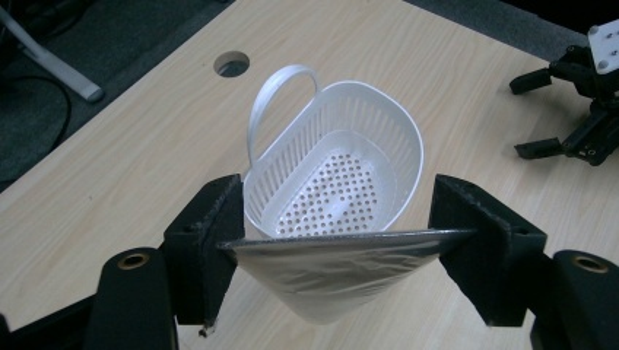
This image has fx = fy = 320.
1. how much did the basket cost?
Can't tell from the photo.
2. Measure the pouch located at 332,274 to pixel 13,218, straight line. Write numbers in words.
Forty-two centimetres.
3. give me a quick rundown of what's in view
A black gripper in the foreground is holding a shiny silvery-grey item that looks like a pouch or packet. Behind it, a white plastic basket with a handle and a perforated bottom stands on a light wood table with a round hole in it. Part of another black gripper shows at the right, and there's dark carpet beyond the table.
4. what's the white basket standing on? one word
Table
